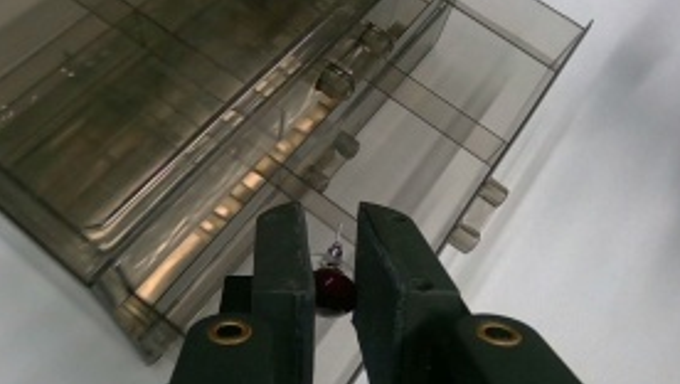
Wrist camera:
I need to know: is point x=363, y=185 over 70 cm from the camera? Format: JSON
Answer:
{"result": false}
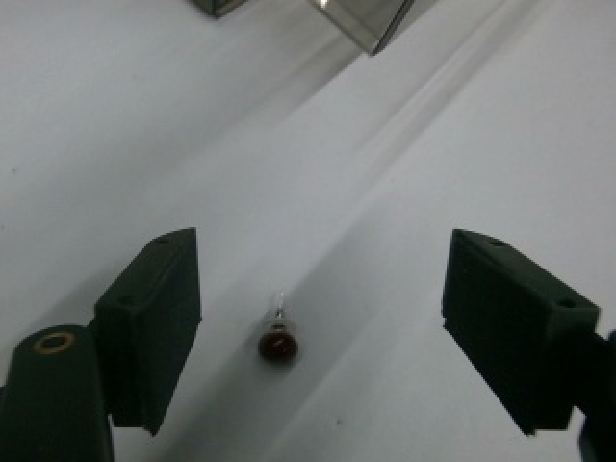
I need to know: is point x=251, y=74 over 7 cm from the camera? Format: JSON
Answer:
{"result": true}
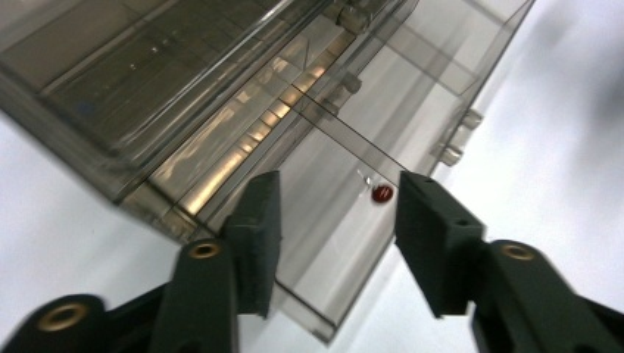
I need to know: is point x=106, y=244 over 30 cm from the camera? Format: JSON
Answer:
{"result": false}
